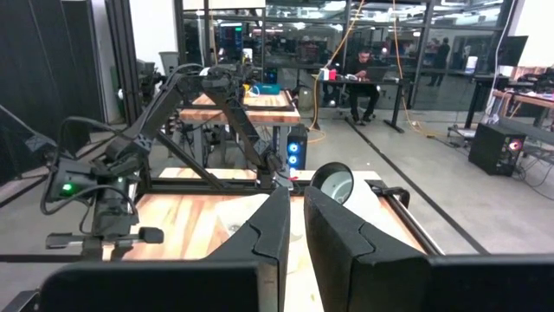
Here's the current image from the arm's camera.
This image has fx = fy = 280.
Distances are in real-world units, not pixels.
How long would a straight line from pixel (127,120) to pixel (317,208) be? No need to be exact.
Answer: In the real scene, pixel (127,120) and pixel (317,208) are separated by 0.8 meters, point to point.
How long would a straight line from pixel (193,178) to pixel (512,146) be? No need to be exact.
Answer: In the real scene, pixel (193,178) and pixel (512,146) are separated by 3.2 meters, point to point.
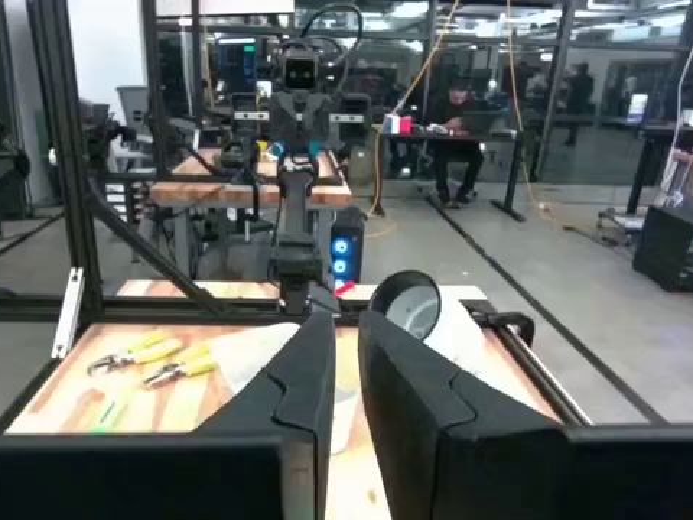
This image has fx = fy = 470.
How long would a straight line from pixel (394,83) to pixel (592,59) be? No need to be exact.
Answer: In the real scene, pixel (394,83) and pixel (592,59) are separated by 1.6 meters, point to point.
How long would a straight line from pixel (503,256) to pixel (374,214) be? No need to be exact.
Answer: In the real scene, pixel (503,256) and pixel (374,214) are separated by 1.2 meters, point to point.
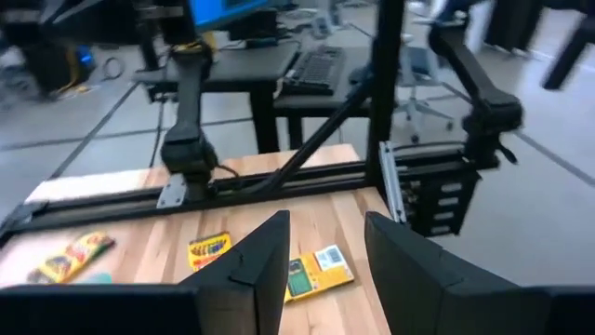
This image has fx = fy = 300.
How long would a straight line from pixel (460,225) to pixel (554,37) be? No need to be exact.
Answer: In the real scene, pixel (460,225) and pixel (554,37) are separated by 4.6 meters, point to point.
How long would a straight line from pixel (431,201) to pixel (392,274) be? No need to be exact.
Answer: In the real scene, pixel (431,201) and pixel (392,274) are separated by 0.6 meters, point to point.
